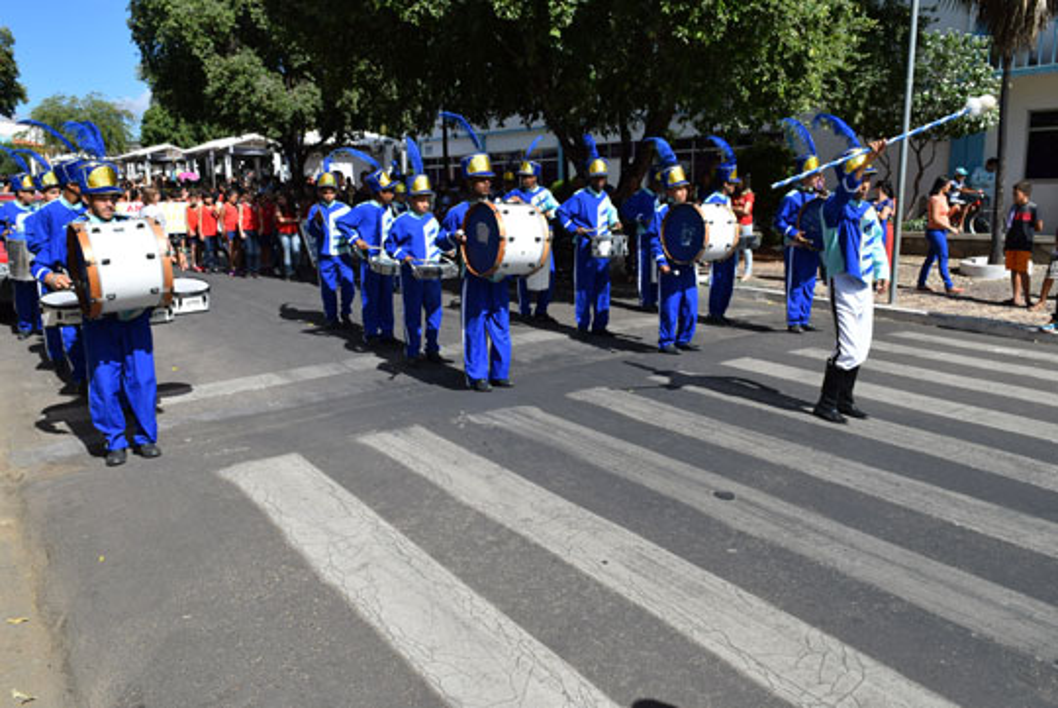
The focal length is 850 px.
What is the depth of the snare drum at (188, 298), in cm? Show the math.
Edge pixels: (173, 296), (210, 296)
Physical span ≈ 27.7 cm
Span in pixels = 210 - 173 = 37 px
Depth = focal length · physical span / span in pixels = 850 · 27.7 / 37 = 636.4 cm
